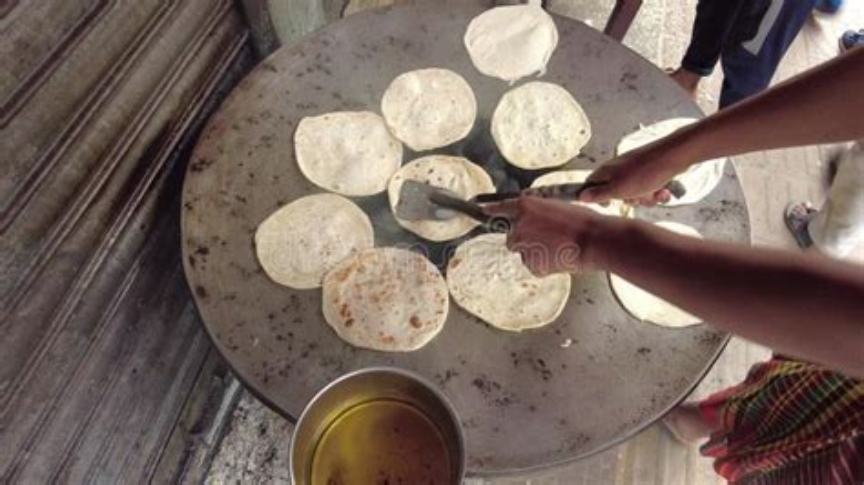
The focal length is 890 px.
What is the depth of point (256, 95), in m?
1.218
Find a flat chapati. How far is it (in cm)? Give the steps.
Pixel: (385, 299)
Endpoints: (323, 296), (447, 305)
Size in the image = sqrt((447 - 323)^2 + (305 - 296)^2) = 124 px
Physical size: about 15.5 cm
Distance from the camera = focal length * physical size / size in the image = 890 * 15.5 / 124 = 111.2 cm
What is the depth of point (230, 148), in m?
1.171
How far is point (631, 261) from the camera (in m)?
0.952
